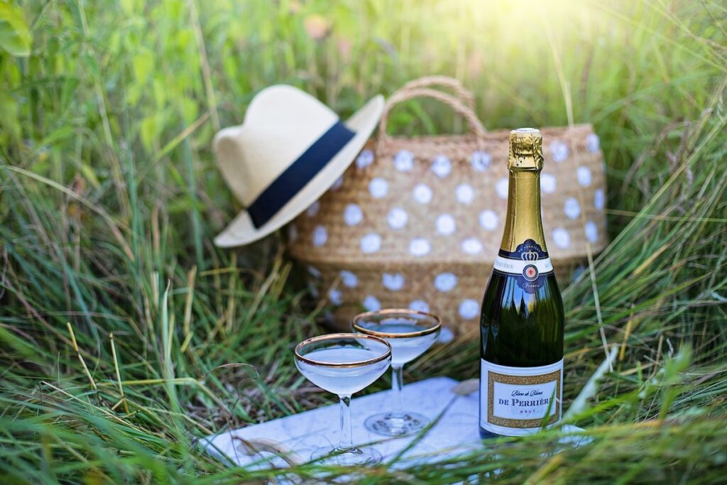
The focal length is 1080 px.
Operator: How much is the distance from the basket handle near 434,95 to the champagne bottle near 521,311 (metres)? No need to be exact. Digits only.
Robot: 0.4
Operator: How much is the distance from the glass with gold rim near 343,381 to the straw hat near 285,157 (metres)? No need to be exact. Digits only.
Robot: 0.4
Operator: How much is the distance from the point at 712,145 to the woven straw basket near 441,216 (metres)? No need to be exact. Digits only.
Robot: 0.3
